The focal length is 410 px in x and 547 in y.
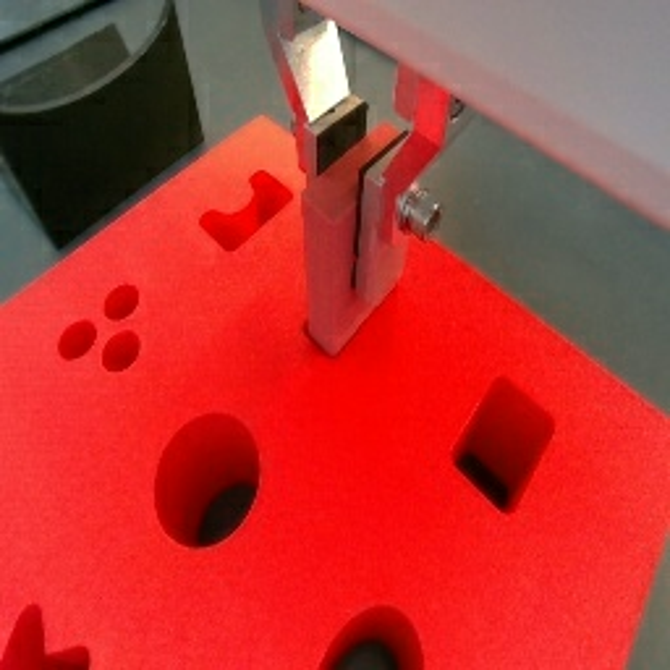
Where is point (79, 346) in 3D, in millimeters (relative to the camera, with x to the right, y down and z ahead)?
(-104, 3, 171)

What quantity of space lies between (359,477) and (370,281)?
0.164ft

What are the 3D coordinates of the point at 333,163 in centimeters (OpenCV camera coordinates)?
(0.2, -4.4, 13.6)

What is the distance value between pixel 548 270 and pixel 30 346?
0.869ft

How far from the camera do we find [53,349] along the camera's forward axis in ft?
0.529

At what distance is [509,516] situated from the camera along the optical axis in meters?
0.128

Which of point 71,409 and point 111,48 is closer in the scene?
point 71,409

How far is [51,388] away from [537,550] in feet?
0.571

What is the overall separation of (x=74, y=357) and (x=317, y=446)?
10.8 centimetres

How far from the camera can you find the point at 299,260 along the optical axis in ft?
0.592

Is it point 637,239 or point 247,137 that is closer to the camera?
point 247,137

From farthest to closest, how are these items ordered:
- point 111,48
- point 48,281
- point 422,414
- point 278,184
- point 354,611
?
point 111,48, point 278,184, point 48,281, point 422,414, point 354,611

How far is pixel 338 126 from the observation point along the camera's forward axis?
131 millimetres

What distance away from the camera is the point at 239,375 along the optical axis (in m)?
0.154

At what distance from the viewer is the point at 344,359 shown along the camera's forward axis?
6.17 inches

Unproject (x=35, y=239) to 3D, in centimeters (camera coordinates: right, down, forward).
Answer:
(-19.1, -4.8, 26.5)

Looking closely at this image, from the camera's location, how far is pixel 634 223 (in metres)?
0.259

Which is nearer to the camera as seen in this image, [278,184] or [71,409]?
[71,409]

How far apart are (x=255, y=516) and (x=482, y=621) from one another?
71 millimetres

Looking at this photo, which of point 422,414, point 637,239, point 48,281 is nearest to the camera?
point 422,414

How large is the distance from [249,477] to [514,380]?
111 mm

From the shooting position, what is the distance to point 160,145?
0.285 metres

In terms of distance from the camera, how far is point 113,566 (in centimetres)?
12.4
